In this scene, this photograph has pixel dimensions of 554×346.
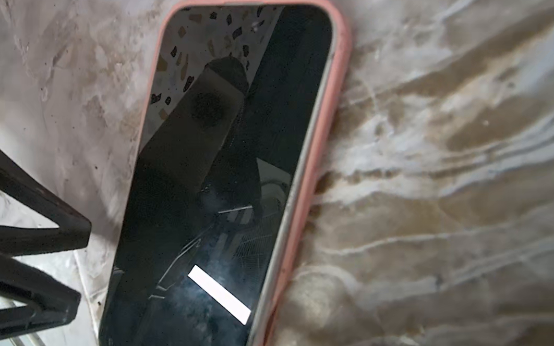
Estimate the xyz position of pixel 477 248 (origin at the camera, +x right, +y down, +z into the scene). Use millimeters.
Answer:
(50, 19, 108)

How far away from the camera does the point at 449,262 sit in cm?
11.0

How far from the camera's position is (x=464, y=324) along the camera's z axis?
0.109 metres

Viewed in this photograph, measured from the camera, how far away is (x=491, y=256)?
0.107m

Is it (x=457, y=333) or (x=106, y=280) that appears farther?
(x=106, y=280)

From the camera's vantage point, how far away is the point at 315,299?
0.123 m

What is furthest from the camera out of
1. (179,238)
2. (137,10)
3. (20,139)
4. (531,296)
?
(20,139)

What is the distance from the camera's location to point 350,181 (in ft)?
0.393

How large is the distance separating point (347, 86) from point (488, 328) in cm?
7.2

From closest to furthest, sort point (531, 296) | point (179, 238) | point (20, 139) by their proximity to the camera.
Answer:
point (531, 296) → point (179, 238) → point (20, 139)

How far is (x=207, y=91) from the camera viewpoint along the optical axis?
12.8 cm

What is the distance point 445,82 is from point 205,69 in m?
0.073

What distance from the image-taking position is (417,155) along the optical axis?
0.373 feet

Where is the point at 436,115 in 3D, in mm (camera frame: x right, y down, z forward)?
(41, -14, 112)

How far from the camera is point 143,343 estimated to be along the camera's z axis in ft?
0.438

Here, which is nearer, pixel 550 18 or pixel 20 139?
pixel 550 18

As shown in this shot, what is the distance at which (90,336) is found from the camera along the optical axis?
16.7cm

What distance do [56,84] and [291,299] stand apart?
16.9cm

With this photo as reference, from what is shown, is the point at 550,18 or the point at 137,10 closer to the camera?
the point at 550,18

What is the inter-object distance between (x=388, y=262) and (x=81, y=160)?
0.496 ft

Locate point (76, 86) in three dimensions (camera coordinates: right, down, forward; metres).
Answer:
(-0.109, -0.045, 0.173)

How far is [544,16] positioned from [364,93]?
0.131ft

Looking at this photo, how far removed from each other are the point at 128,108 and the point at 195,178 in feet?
0.192
